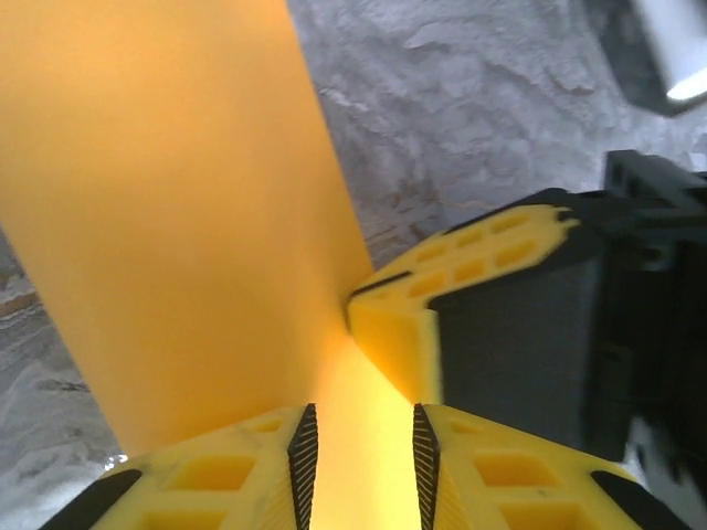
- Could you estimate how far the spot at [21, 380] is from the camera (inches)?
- approx. 3.6 inches
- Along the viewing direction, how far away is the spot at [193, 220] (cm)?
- approx. 10.2 centimetres
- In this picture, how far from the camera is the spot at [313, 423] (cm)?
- approx. 8.8 centimetres
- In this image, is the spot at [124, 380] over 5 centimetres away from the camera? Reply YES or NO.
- YES
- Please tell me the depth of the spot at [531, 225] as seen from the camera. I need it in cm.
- approx. 11.0 centimetres
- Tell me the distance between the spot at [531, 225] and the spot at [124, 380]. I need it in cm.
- approx. 10.4 centimetres
